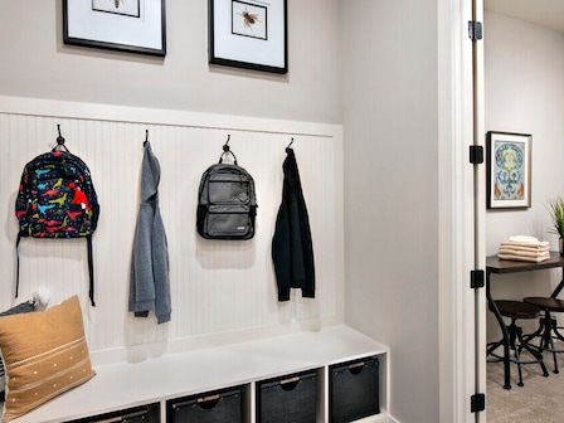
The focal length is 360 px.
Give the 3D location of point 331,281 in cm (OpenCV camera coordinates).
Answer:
(36, 51, 266)

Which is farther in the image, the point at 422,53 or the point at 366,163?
the point at 366,163

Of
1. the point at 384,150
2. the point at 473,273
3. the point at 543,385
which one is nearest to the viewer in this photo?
the point at 473,273

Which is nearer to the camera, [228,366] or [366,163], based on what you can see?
[228,366]

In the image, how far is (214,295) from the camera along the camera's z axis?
2309 mm

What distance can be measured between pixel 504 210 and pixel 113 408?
10.9ft

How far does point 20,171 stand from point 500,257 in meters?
3.48

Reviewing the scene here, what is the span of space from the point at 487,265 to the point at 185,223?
7.36 ft

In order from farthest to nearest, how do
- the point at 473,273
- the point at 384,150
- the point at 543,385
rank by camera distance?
the point at 543,385, the point at 384,150, the point at 473,273

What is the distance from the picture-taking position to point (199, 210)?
223 cm

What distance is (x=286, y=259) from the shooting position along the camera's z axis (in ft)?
7.87

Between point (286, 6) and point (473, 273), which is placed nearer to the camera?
point (473, 273)

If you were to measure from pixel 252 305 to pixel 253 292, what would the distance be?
0.27 ft

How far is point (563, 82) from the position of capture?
3672 mm

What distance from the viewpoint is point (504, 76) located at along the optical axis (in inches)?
129

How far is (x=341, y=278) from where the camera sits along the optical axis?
268 centimetres

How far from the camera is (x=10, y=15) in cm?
188

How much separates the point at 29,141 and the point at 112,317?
1.07m

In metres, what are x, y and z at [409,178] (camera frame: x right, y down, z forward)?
(0.72, -0.19, 2.06)

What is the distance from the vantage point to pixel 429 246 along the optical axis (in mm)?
1925

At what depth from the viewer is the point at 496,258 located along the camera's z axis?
309 centimetres

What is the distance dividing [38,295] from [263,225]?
4.40 ft

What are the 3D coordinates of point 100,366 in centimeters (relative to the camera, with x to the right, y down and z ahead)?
(-102, 87, 199)
